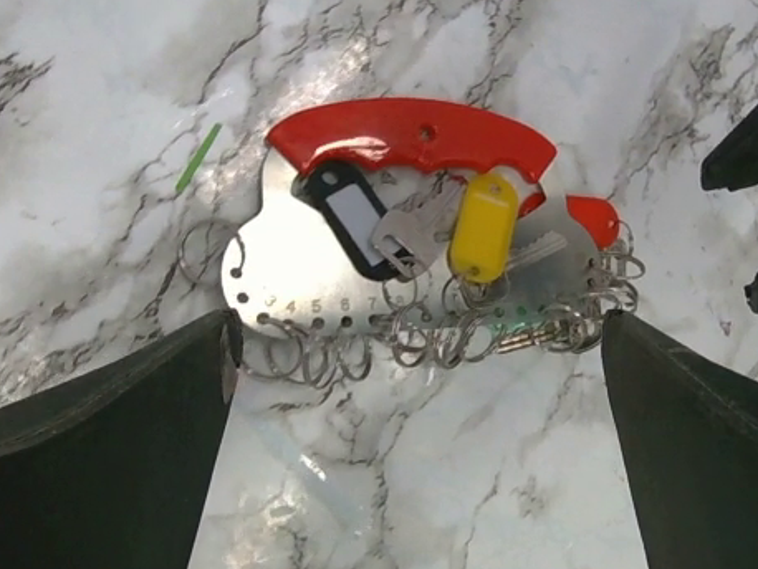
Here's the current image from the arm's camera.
<question>Suppose I flip the picture like a mirror. Where does the yellow-tagged key seen at (x=484, y=224) land relative to the black-tagged key seen at (x=346, y=207): right or left?</question>
<answer>Left</answer>
<question>To bring the black-tagged key seen at (x=346, y=207) horizontally closer to the yellow-tagged key seen at (x=484, y=224), is moving it leftward in the image the wrong way?</question>
<answer>Yes</answer>
